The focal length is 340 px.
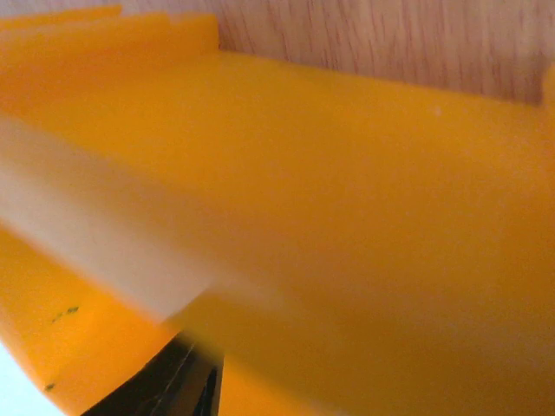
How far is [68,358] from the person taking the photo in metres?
0.112

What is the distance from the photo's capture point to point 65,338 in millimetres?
110

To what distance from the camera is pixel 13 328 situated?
0.098 meters

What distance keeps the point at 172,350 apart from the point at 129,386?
1.2 cm

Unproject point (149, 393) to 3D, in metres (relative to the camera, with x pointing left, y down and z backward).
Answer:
(0.020, 0.030, -0.054)

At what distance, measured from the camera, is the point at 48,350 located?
107mm

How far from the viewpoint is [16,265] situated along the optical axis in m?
0.094

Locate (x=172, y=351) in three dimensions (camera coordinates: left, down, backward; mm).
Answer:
(20, 29, -67)

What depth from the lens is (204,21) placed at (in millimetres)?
96

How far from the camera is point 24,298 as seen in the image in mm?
98

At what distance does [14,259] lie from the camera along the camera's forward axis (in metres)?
0.093

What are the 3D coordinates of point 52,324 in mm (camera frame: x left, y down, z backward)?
(70, 37, -106)

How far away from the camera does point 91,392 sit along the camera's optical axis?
11.1 cm
